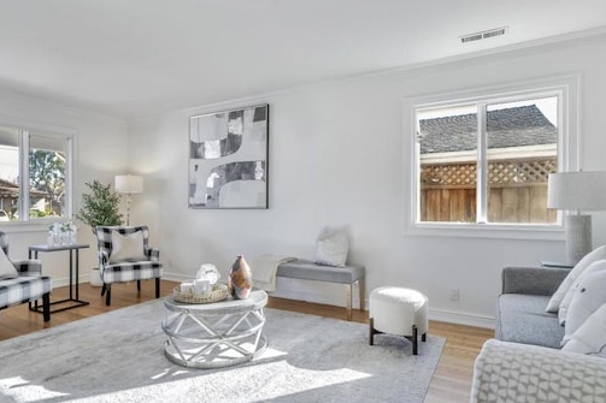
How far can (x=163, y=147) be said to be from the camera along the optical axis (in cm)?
543

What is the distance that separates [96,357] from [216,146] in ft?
9.91

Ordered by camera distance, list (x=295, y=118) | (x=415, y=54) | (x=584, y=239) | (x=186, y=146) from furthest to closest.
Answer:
1. (x=186, y=146)
2. (x=295, y=118)
3. (x=415, y=54)
4. (x=584, y=239)

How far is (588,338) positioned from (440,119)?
9.20ft

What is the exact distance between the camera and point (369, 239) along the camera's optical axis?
13.1 feet

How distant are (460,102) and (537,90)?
60 cm

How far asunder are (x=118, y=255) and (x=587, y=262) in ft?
14.1

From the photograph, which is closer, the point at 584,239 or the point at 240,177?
the point at 584,239

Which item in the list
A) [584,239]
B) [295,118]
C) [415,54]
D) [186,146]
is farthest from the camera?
[186,146]

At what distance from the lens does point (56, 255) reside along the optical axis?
15.4ft

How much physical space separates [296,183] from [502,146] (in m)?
2.09

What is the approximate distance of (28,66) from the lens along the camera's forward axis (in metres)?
3.48

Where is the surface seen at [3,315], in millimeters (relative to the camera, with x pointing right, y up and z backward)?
(-2975, -1135, -3460)

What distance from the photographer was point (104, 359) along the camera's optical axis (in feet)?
8.21

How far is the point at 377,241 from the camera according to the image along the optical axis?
13.0 feet

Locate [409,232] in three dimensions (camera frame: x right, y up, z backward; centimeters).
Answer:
(105, -32, -382)

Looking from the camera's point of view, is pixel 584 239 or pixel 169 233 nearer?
pixel 584 239

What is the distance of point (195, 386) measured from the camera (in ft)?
7.12

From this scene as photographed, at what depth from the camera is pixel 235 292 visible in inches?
105

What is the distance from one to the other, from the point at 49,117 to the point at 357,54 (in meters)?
4.01

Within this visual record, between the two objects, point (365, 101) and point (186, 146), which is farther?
point (186, 146)

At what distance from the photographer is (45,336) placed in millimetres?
2909

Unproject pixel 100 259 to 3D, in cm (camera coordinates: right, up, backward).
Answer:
(-232, -66, -409)
